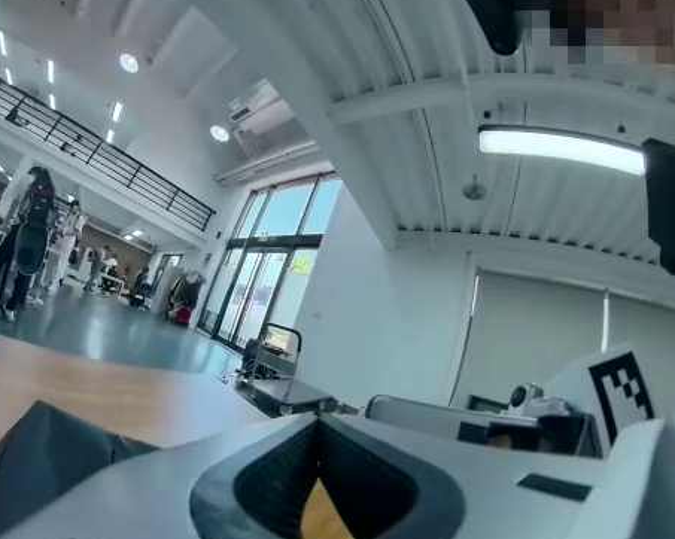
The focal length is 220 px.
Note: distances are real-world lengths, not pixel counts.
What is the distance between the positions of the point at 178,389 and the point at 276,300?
355.2 centimetres

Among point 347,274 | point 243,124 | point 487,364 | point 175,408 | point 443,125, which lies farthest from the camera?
point 243,124

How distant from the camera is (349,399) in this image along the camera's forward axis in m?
2.53

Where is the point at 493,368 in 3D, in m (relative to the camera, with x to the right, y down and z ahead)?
(1.812, 1.064, 2.151)

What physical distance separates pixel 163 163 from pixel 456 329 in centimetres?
743.4

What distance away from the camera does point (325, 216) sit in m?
4.53

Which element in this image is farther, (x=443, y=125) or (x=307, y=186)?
(x=307, y=186)

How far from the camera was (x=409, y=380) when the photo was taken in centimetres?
235.1

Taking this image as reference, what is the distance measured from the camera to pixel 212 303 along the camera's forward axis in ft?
16.93

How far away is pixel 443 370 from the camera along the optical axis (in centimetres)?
224.8

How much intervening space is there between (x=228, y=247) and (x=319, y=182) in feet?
9.75

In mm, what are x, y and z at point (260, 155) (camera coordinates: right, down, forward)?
(-1972, -3065, 5503)

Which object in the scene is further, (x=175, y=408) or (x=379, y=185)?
(x=379, y=185)

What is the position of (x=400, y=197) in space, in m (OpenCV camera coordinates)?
(0.714, -0.831, 2.528)

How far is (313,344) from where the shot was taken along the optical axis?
3.11 meters

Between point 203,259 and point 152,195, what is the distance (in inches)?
88.73

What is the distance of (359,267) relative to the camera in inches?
130.78

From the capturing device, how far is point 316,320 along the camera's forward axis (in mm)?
3258

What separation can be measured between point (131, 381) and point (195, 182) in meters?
6.84

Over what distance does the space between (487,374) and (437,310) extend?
0.95 meters

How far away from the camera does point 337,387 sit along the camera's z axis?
2668 millimetres

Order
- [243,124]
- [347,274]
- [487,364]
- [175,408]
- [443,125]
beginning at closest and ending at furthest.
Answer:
[175,408]
[443,125]
[487,364]
[347,274]
[243,124]

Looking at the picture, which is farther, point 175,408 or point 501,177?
point 501,177
